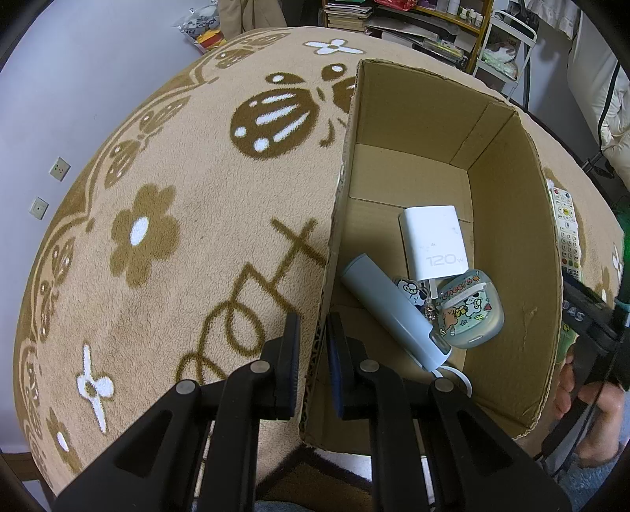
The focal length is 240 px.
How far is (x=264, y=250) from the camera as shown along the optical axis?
0.210 metres

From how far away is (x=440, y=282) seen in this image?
7.03 inches

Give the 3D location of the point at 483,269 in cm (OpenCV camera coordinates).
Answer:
(15.4, 1.1, 17.9)

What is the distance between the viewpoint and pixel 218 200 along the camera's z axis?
0.738 feet

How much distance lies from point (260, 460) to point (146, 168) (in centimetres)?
35.9

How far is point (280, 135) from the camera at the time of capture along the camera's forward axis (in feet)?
0.794

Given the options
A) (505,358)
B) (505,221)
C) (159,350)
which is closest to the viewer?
(505,358)

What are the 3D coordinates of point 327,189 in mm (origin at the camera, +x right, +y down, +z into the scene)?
(15, -63, 222)

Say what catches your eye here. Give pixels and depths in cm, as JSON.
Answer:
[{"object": "cardboard box", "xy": [508, 244], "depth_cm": 14.6}, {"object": "grey-blue tube", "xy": [389, 307], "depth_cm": 16.7}, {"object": "tan flower rug", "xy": [157, 236], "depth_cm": 21.9}, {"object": "cartoon-printed earbud case", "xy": [468, 310], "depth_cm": 14.4}]

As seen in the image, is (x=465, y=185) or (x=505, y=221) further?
(x=465, y=185)

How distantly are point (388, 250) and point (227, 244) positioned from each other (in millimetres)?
143

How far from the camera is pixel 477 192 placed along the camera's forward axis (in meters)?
0.200

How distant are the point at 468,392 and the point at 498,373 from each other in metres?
0.041

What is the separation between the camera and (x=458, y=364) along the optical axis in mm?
175

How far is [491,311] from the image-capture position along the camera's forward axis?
134 mm

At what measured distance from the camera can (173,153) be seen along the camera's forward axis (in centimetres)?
25.2

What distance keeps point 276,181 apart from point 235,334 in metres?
0.147

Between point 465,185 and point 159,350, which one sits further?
point 465,185
